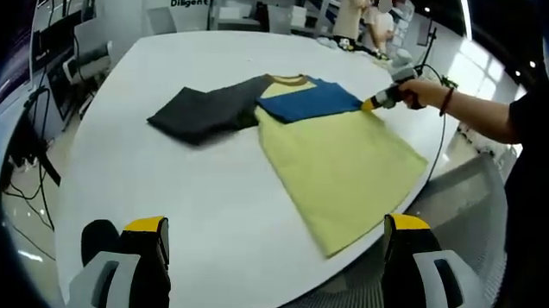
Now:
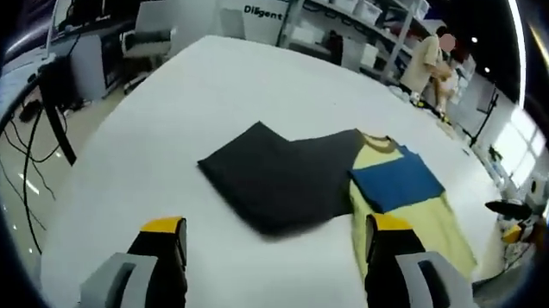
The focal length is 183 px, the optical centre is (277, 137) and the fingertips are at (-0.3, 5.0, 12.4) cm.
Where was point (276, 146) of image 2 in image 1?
[197, 97]
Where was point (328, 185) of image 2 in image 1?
[236, 111]
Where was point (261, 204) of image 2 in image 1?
[187, 127]
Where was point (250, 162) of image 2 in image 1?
[180, 110]
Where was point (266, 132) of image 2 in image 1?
[190, 91]
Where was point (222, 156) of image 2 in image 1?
[162, 112]
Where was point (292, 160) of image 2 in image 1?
[208, 103]
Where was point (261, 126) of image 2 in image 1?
[186, 89]
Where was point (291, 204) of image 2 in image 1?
[206, 123]
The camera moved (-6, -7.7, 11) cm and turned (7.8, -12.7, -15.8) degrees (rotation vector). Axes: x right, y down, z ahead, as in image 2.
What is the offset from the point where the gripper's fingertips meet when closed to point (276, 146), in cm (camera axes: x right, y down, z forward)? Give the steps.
Match in image 1: (197, 97)
Lens distortion: too large to triangulate
Depth ≈ 27.2 cm
Right of the camera = (x − centre x) × depth / focal length = (276 − 277) × 27.2 / 183 = -0.1 cm
Down from the camera = (y − centre y) × depth / focal length = (146 − 137) × 27.2 / 183 = 1.3 cm
Offset = (right, down, depth) − fingertips = (-0.1, 1.3, 27.2) − (-0.3, 5.0, 12.4) = (0.2, -3.7, 14.8) cm
Would closing now pinch that exact spot? no
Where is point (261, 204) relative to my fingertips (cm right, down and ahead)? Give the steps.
Match in image 1: (187, 127)
Lens distortion: too large to triangulate
Depth ≈ 18.0 cm
Right of the camera ≈ -1.6 cm
Down from the camera ≈ 7.0 cm
Offset = (right, down, depth) − fingertips = (-1.6, 7.0, 18.0) − (-0.3, 5.0, 12.4) = (-1.3, 2.0, 5.6) cm
Would closing now pinch that exact spot? no
